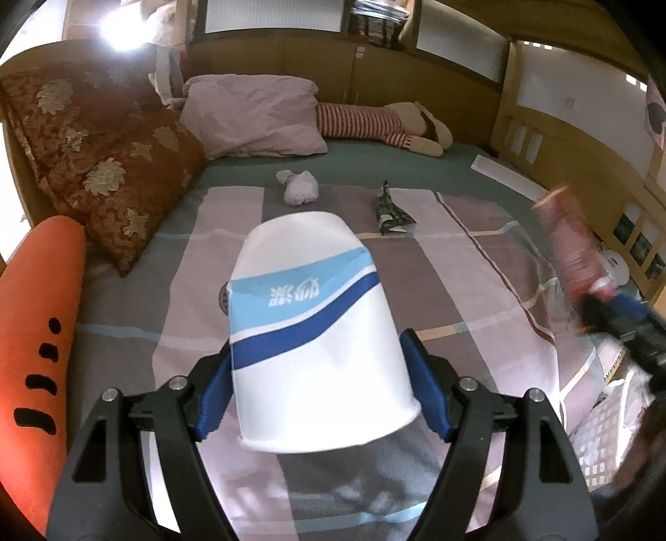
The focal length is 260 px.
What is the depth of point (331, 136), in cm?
89.7
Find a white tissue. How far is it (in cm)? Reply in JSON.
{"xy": [301, 190], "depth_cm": 46.0}
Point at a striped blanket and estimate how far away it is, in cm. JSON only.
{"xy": [468, 280], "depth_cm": 38.1}
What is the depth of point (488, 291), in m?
0.37
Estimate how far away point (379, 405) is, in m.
0.07
